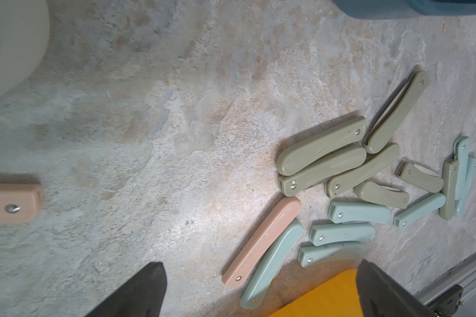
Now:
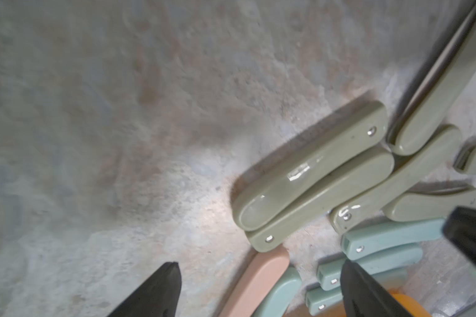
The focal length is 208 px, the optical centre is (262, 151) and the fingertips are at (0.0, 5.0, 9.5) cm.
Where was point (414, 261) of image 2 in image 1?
[369, 238]
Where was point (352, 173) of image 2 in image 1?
[344, 155]
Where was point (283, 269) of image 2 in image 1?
[292, 218]
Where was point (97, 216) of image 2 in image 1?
[203, 139]
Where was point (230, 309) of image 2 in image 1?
[250, 246]
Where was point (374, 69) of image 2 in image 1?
[361, 99]
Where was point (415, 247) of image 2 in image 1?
[371, 226]
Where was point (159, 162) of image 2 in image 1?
[248, 116]
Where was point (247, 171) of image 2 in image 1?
[289, 137]
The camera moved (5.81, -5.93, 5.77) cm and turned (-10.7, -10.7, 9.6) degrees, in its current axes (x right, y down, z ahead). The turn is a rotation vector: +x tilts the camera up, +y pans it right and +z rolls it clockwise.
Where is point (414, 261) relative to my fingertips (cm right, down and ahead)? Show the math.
Same point in image 1: (369, 238)
Lens distortion: small
Without the rotation = (369, 238) rotated by (10.7, 10.7, -9.6) degrees = (428, 180)
Shift in y = 180 − 261 = -81 px
Pixels from centre = 180 − 151 = 29 px
Depth = (focal length × move down − pixels from centre × move ahead) / shift = (208 × (-5.93) − 29 × 5.77) / (-81) = (-1233.44 − 167.33) / (-81) = -1400.77 / (-81) = 17.3 cm
Right of the camera ≈ 12.7 cm
Down from the camera ≈ 8.6 cm
From the fingertips = (right, down, depth) − fingertips = (12.7, 8.6, 17.3) − (0.0, 5.0, 9.5) = (12.7, 3.6, 7.8) cm
Between the fingers? no
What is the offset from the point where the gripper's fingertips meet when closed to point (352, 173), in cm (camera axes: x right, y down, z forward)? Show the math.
Same point in image 1: (344, 155)
Lens distortion: small
Without the rotation = (344, 155) rotated by (10.7, 10.7, -9.6) degrees = (391, 95)
Shift in y = 95 − 173 = -78 px
Pixels from centre = 95 − 151 = -56 px
Depth = (focal length × move down − pixels from centre × move ahead) / shift = (208 × (-5.93) − (-56) × 5.77) / (-78) = (-1233.44 − (-323.12)) / (-78) = -910.32 / (-78) = 11.7 cm
Right of the camera = (x − centre x) × depth / focal length = (352 − 262) × 11.7 / 208 = 5.1 cm
Down from the camera = (y − centre y) × depth / focal length = (173 − 151) × 11.7 / 208 = 1.2 cm
From the fingertips = (right, down, depth) − fingertips = (5.1, 1.2, 11.7) − (0.0, 5.0, 9.5) = (5.1, -3.8, 2.2) cm
Between the fingers? no
